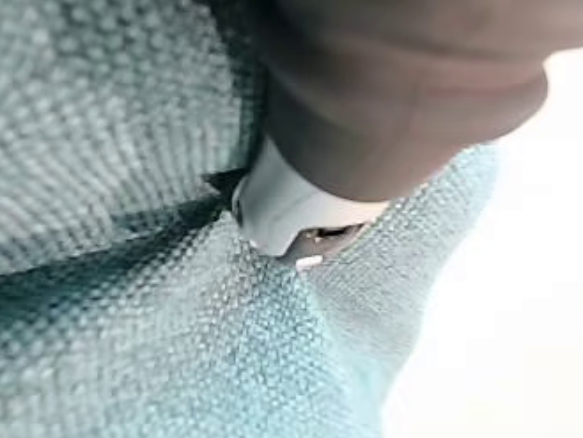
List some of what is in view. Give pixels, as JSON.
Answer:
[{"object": "teal weave", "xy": [25, 273]}]

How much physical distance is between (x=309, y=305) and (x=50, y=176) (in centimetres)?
6.2

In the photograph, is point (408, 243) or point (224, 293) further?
point (408, 243)

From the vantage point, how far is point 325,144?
0.255ft

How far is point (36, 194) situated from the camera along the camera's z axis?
0.07 m

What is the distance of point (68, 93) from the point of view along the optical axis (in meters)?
0.07

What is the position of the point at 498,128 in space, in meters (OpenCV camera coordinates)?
(0.029, -0.013, 0.077)

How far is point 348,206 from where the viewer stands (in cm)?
8.5

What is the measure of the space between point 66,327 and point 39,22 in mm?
43

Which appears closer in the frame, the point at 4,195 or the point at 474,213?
the point at 4,195

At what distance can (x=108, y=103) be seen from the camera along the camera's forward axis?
72 millimetres

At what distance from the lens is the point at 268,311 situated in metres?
0.11

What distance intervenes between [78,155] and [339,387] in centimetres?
8.1

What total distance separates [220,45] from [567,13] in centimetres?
4.4

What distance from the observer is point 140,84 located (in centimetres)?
7.3

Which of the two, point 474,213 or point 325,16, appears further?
point 474,213

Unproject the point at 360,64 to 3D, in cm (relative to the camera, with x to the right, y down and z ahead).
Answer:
(0.8, -1.9, 6.6)

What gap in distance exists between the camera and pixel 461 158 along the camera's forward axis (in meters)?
0.12
